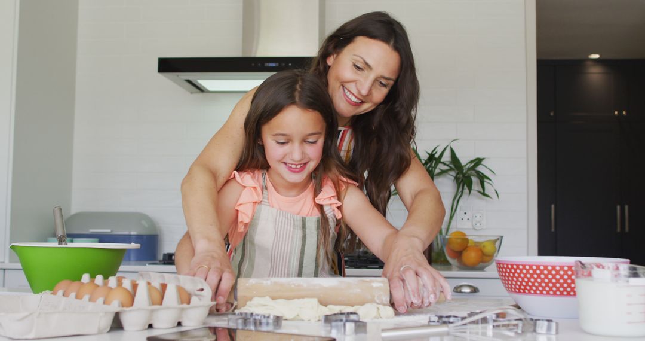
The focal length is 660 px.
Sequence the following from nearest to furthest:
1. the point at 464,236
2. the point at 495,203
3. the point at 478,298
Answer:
the point at 478,298 < the point at 464,236 < the point at 495,203

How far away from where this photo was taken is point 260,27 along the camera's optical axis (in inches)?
120

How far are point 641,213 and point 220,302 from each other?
4838 mm

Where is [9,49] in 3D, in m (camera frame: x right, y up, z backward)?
(-1.37, 0.53, -2.88)

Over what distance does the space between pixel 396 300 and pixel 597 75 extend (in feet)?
15.5

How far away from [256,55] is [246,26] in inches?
6.1

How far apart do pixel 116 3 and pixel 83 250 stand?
2.57 m

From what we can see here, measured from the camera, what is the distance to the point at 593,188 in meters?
5.16

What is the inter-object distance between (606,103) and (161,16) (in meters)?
3.58

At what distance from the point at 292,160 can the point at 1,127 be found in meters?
1.96

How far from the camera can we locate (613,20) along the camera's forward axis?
4.36m

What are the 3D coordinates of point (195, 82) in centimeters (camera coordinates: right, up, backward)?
(-59, 40, -304)

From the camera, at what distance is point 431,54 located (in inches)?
130

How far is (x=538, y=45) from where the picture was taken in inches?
194

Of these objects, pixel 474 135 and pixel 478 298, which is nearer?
pixel 478 298

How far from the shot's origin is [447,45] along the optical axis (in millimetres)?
3305

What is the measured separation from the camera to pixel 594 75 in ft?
17.2

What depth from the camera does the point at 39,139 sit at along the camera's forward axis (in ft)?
10.1

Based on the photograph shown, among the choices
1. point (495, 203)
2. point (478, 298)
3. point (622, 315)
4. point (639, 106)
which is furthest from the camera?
point (639, 106)

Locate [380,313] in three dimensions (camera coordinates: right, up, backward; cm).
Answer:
(9, -22, -101)

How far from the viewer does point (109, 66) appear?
339 cm

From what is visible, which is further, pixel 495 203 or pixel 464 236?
pixel 495 203

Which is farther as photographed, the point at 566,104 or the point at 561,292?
the point at 566,104
